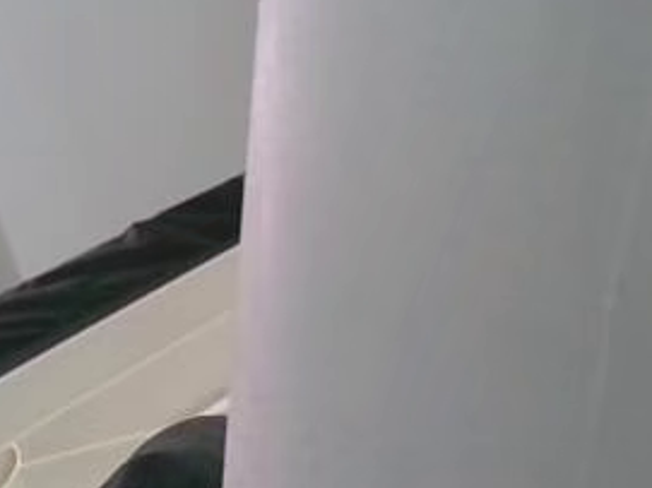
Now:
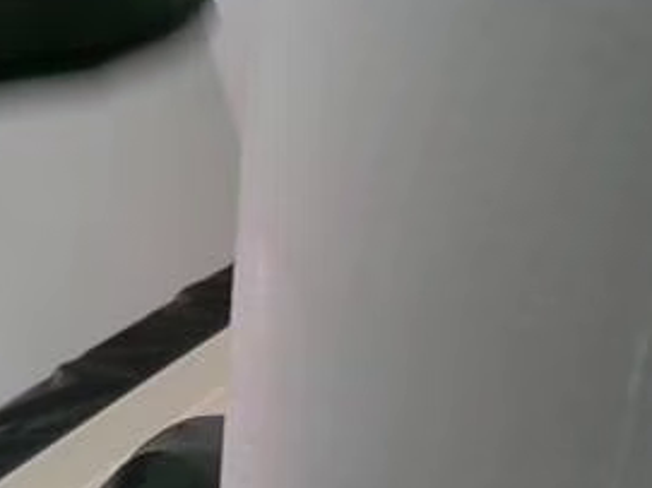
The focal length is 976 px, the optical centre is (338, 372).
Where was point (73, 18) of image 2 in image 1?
out of view
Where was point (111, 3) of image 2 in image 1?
out of view
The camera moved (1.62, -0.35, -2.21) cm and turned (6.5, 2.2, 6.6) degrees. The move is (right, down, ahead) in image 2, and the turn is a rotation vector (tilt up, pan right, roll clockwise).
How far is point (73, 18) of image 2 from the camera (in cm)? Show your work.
Same point in image 1: out of view, so can't triangulate
Depth ≈ 13.8 cm
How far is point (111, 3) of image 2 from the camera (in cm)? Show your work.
Same point in image 1: out of view, so can't triangulate
Depth ≈ 13.9 cm
